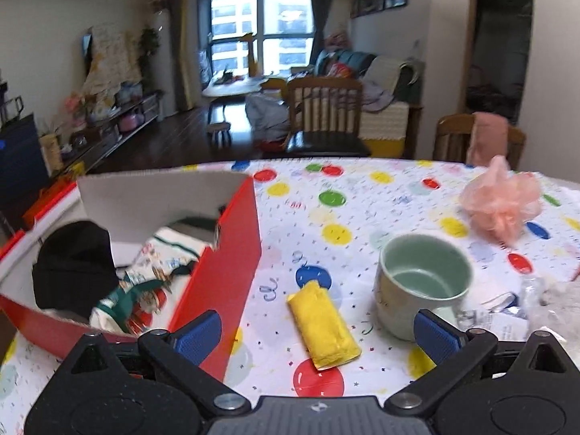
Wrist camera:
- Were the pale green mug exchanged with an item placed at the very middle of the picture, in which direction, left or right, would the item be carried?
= right
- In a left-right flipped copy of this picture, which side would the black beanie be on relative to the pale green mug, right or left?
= right
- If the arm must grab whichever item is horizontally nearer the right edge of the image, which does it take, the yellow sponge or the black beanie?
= the yellow sponge
